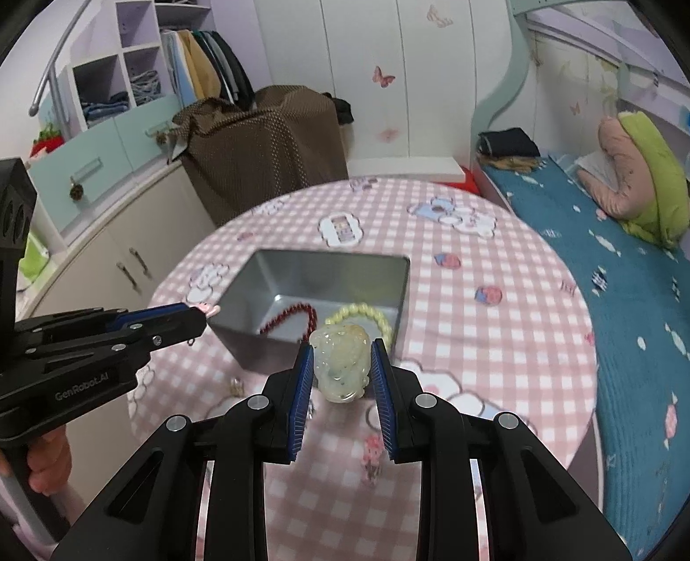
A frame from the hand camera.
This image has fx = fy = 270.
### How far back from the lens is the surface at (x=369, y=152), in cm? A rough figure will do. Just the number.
152

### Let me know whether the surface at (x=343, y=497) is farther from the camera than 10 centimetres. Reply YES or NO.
YES

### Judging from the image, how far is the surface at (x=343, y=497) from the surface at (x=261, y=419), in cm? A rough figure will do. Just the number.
13

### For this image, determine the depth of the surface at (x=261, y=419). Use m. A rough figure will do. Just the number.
0.07

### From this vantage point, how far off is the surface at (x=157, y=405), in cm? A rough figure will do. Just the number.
21

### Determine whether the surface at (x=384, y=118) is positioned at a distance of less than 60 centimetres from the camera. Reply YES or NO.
NO

